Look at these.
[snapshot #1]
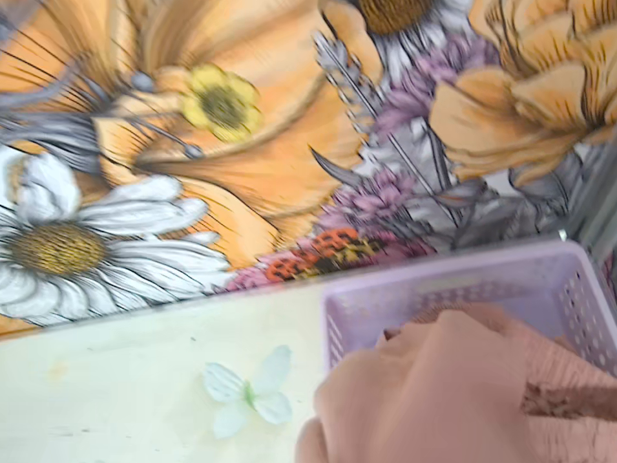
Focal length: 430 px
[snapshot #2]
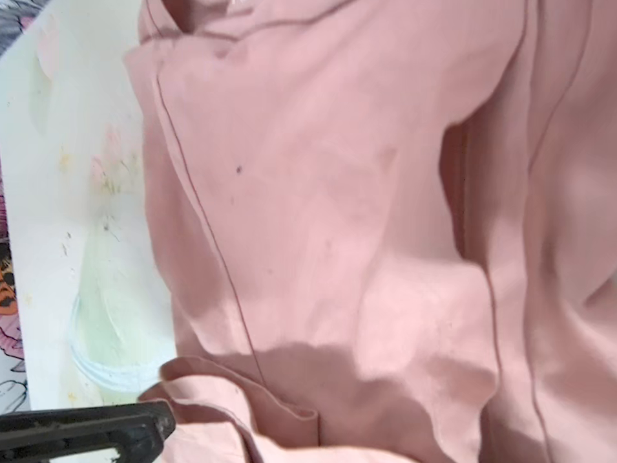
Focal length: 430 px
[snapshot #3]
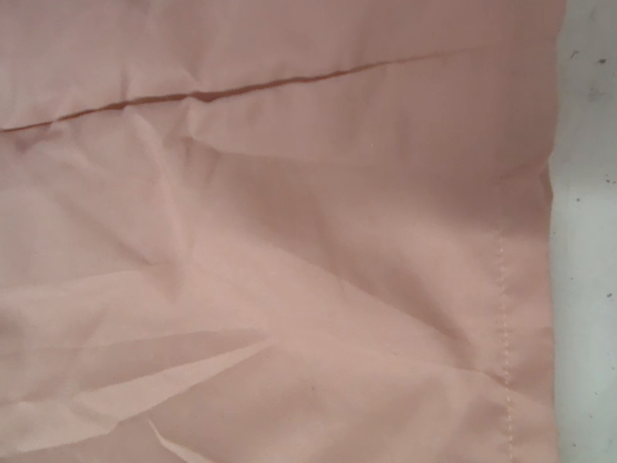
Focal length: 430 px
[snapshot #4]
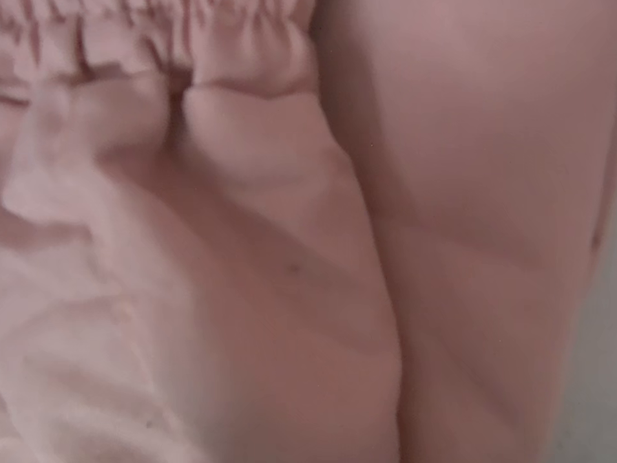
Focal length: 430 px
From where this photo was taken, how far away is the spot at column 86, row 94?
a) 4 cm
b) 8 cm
b
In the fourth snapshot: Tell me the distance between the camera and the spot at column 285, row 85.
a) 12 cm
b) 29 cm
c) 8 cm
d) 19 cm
c
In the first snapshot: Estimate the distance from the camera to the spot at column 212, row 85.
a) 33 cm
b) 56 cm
a
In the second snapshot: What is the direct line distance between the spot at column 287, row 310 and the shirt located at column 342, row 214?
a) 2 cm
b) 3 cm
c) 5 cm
c
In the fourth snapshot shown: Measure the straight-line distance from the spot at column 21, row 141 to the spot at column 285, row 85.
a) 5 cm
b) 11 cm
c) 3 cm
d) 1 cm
a
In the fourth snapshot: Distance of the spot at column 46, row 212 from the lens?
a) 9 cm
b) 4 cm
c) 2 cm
a
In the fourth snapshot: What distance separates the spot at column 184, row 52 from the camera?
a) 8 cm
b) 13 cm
a
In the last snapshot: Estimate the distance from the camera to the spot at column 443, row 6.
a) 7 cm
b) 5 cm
a
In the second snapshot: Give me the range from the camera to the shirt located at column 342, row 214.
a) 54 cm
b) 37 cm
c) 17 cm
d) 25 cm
c
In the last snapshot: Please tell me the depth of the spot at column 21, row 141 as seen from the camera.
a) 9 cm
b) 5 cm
a
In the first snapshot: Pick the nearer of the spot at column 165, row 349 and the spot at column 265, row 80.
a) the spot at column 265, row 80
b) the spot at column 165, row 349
a
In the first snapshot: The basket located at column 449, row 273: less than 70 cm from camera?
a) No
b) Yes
b
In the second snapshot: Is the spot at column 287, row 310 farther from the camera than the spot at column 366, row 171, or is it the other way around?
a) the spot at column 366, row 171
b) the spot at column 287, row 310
b
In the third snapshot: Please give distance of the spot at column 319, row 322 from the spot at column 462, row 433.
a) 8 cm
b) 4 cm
a
